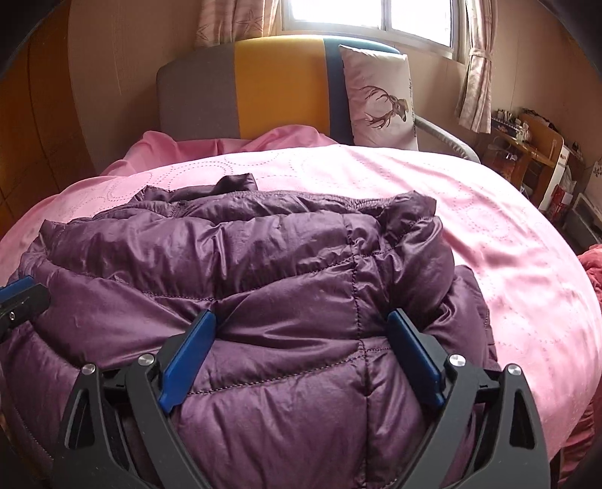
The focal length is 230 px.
Q1. how about the jacket at (281, 282), is it farther than 30 centimetres from the camera
A: No
B: Yes
A1. A

Q2. With the surface at (378, 192) as zero, what's the depth of the surface at (275, 93)?
A: 22.1 centimetres
B: 4.6 centimetres
C: 10.1 centimetres
D: 48.7 centimetres
A2. D

Q3. What's the z-distance of the surface at (214, 91) from the camera?
A: 149.6 centimetres
B: 35.6 centimetres
C: 306.8 centimetres
D: 72.9 centimetres
A3. D

Q4. What is the direct line distance between the surface at (167, 318) and the jacket at (281, 282)?
A: 15.0 centimetres
B: 3.3 centimetres
C: 7.0 centimetres
D: 31.9 centimetres
A4. C

Q5. Tell me if the surface at (334, 60) is nearer to the camera than 38 centimetres.
A: No
B: Yes
A5. A

